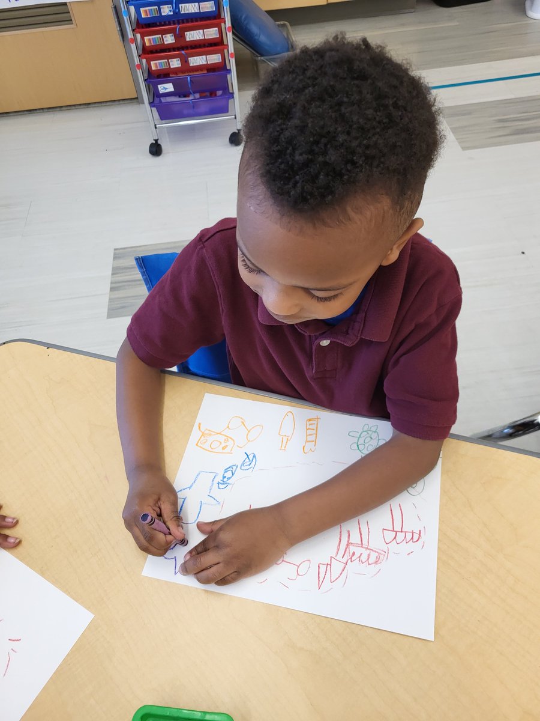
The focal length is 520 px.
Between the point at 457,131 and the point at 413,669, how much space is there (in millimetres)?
2054

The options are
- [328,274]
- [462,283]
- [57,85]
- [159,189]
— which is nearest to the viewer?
[328,274]

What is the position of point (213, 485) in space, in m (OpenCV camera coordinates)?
(-0.07, 0.15, 0.62)

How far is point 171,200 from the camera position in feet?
6.29

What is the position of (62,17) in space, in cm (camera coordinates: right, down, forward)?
(-85, -140, 213)

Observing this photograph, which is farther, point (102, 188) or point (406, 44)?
point (406, 44)

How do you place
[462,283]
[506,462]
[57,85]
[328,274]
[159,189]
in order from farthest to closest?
[57,85]
[159,189]
[462,283]
[506,462]
[328,274]

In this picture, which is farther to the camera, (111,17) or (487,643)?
(111,17)

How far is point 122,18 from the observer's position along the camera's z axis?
2145mm

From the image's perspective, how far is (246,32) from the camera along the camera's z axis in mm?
2111

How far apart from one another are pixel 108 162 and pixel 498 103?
1621 millimetres

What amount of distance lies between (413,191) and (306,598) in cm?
40

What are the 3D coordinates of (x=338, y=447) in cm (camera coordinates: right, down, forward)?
(8, 11, 64)

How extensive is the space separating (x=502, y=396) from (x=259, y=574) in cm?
100

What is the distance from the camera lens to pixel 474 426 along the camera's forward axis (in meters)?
1.29

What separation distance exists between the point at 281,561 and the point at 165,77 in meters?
1.86

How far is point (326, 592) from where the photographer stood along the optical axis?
53 cm

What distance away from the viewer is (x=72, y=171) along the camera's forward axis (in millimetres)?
2094

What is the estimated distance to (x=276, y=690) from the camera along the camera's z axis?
485mm

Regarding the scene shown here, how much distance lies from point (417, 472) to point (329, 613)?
18 centimetres

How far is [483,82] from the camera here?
2266mm

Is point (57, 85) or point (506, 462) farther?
point (57, 85)

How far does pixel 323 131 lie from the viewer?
0.38 meters
